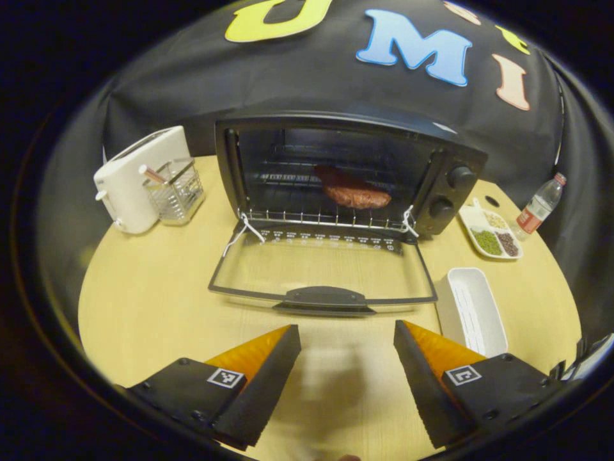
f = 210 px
Q: Where along the depth axis is the door handle seen at [324, 298], counting from the camera?
A: 20.1 centimetres
Q: What's the depth to pixel [357, 319]?
A: 21.7 centimetres
Q: Report the depth value at the white empty tray seen at [476, 310].
A: 19.1 centimetres
Q: How far into the scene is pixel [199, 133], counting from the camera?
A: 50.9 centimetres
Q: Can you tell how far the black electric oven seen at [444, 173] is from the camera?
A: 20.7 centimetres
Q: In this image, which is closer: pixel [452, 370] or pixel [319, 204]?
A: Pixel [452, 370]
Q: Estimate the real-world distance between pixel [319, 204] and the door handle seen at [324, 298].
A: 17.9 centimetres
Q: What distance is pixel [278, 190] from the camera at?
A: 35.5 centimetres
